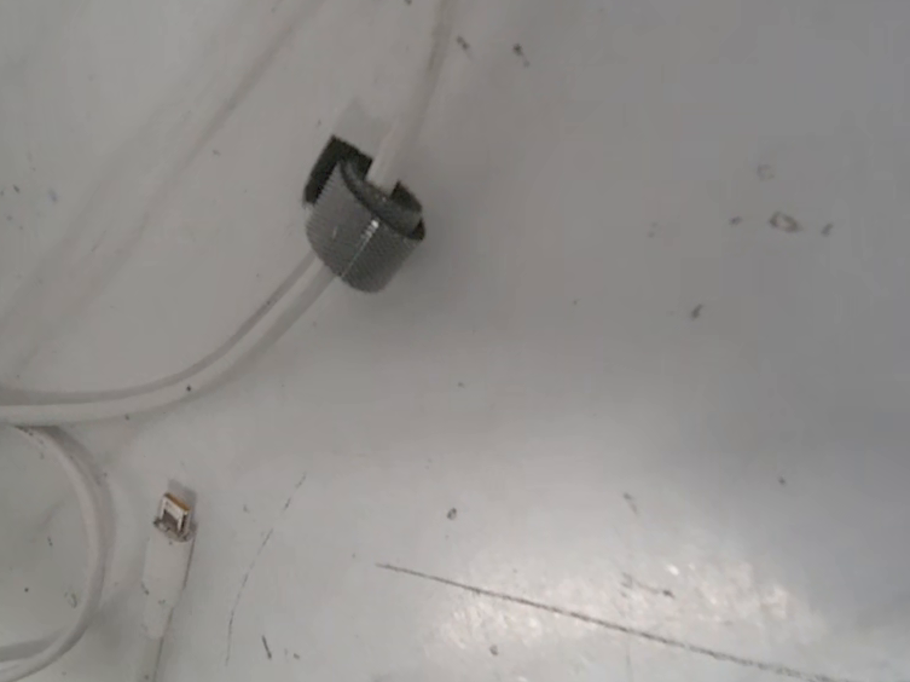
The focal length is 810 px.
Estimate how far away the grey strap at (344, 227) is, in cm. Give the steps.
Physical span ≈ 1.5 cm
Opposite edges: (319, 258), (379, 186)
Span in pixels = sqrt((379 - 319)^2 + (258 - 186)^2) = 94 px
Depth = focal length * physical span / span in pixels = 810 * 1.5 / 94 = 12.9 cm
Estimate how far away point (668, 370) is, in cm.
12.8
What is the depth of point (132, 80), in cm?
16.7
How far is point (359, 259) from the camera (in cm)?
13.3
